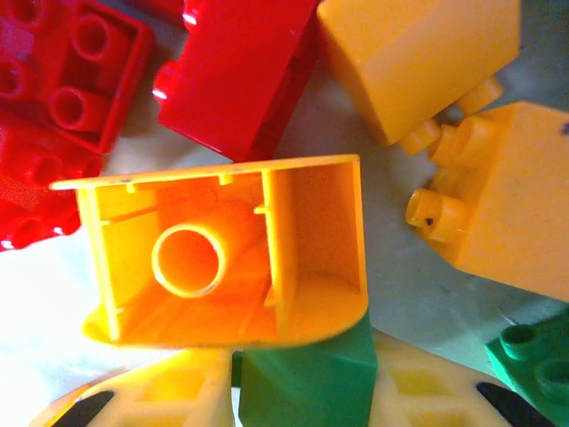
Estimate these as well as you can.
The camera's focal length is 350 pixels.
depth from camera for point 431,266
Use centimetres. 9.6 cm.
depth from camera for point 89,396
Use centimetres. 6.2 cm.
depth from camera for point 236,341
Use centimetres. 6.1 cm.
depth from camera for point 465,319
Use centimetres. 9.8 cm.
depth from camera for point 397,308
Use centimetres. 9.9 cm.
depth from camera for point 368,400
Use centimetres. 6.2 cm.
